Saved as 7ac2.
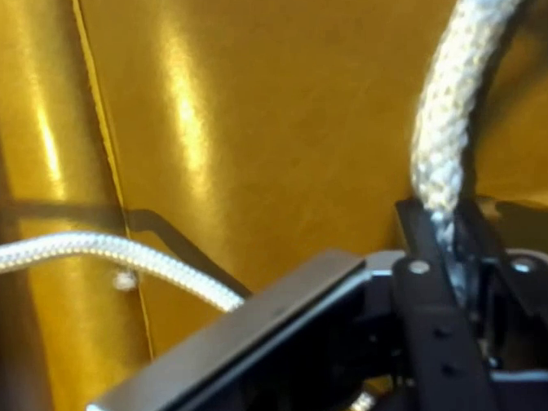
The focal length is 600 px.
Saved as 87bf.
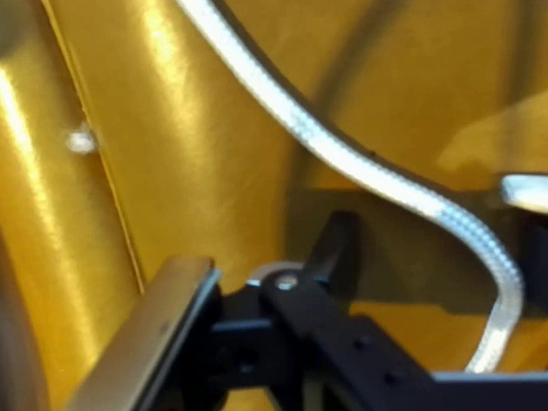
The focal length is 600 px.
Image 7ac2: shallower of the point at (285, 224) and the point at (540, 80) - The point at (540, 80)
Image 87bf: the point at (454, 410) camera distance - 77 mm
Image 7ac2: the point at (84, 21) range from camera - 210 mm
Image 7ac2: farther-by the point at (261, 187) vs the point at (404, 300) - 84 mm
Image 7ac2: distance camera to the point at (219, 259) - 203 mm
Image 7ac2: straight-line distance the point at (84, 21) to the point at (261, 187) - 85 mm
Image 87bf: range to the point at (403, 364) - 89 mm
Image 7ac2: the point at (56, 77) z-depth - 214 mm
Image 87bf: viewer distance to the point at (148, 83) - 175 mm
